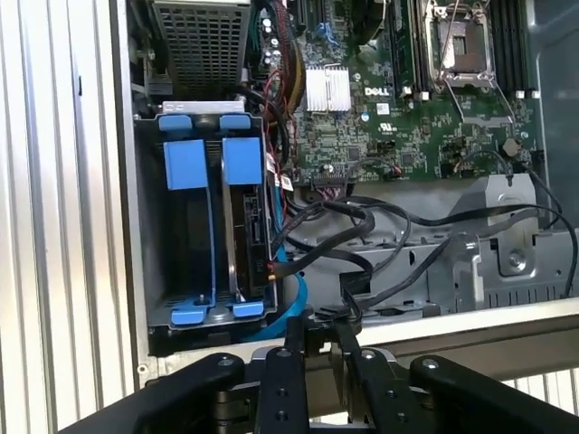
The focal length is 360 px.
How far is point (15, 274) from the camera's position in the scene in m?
0.307

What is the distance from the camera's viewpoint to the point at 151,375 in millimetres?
173

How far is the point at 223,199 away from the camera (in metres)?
0.210

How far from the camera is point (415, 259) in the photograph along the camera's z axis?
10.97 inches

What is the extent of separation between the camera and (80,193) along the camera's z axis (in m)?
0.322

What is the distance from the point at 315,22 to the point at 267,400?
359 mm

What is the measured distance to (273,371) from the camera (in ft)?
0.350

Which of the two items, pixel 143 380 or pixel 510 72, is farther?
pixel 510 72

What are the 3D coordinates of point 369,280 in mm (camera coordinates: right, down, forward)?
(61, 45, 270)

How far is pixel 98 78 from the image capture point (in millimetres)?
331

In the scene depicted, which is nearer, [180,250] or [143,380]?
[143,380]

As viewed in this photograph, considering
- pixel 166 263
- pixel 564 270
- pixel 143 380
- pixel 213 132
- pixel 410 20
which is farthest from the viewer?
pixel 410 20

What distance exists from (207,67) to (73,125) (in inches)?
5.99

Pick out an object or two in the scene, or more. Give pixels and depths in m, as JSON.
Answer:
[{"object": "disk", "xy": [253, 217], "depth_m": 0.204}]

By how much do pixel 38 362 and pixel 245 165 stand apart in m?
0.269

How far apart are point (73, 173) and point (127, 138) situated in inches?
7.27

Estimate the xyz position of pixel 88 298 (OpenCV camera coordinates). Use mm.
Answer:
(-180, 69, 319)

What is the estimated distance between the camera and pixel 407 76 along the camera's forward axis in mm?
348
